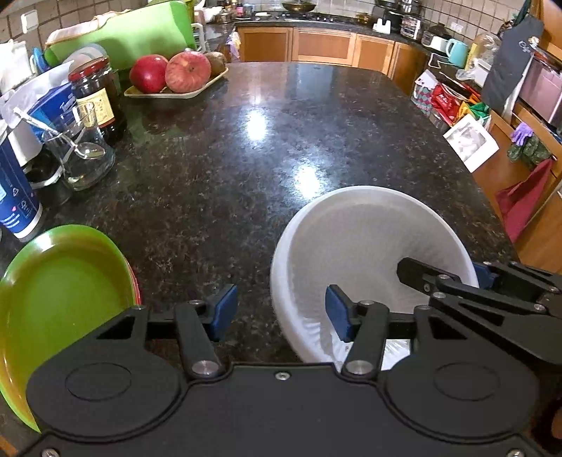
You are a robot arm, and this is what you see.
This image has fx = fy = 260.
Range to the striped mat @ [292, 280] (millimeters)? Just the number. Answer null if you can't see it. null
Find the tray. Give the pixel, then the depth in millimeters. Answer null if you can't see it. [176, 93], 387 millimeters
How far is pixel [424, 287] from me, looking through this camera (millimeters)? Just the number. 141
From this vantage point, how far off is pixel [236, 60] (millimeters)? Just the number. 1596
